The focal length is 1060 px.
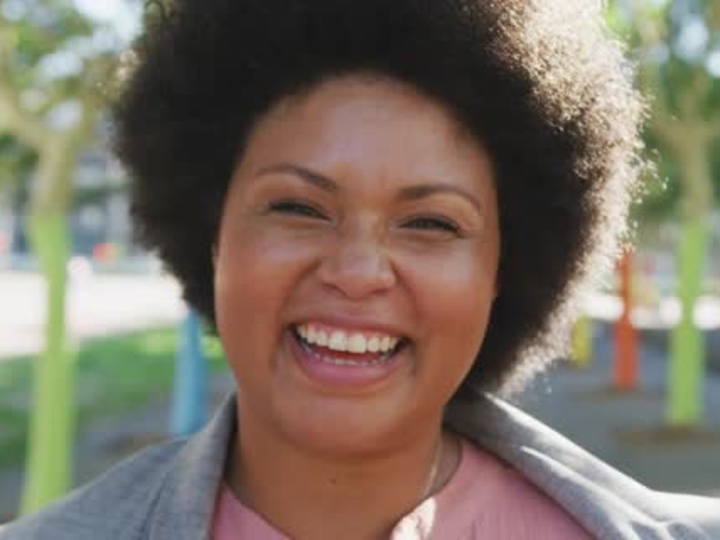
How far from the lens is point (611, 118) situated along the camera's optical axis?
6.00ft

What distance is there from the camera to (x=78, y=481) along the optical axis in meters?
8.00

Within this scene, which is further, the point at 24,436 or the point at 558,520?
the point at 24,436

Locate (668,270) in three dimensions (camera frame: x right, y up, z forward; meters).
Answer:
(15.58, -0.04, 52.90)

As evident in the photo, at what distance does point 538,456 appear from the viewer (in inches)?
67.3

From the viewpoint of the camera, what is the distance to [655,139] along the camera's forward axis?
12371 mm

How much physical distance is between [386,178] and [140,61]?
0.69 m

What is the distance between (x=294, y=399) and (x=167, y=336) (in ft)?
65.5

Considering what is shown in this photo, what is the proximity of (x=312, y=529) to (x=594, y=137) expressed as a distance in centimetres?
82

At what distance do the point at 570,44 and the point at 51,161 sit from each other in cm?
486

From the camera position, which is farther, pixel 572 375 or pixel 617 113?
pixel 572 375

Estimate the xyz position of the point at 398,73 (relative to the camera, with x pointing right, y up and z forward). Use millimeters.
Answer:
(58, 292, 1578)

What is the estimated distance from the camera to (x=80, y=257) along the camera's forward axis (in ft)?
201

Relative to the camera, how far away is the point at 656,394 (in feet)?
41.0

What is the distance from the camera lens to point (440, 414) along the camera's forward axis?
1703mm

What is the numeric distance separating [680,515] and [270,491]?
0.64 m

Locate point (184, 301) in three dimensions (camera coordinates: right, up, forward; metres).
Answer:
(-0.35, -0.06, 2.17)

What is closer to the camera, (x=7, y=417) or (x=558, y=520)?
(x=558, y=520)

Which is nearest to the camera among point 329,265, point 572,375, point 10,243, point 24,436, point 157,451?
point 329,265

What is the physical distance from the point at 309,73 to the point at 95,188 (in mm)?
9656

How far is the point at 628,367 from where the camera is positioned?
1280cm

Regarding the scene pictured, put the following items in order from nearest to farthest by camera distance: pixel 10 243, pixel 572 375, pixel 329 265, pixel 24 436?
pixel 329 265 < pixel 24 436 < pixel 572 375 < pixel 10 243

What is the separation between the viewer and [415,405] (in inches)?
60.8
